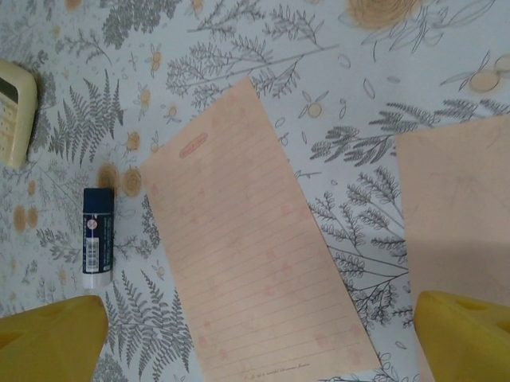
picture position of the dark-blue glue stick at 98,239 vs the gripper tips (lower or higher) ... higher
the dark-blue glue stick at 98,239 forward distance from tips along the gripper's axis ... 7 inches
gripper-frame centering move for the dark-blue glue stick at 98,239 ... left: 6 inches / down: 4 inches
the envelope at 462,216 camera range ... 6 inches
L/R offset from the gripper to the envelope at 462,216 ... right: 4 inches
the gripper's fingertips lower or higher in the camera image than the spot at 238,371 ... higher
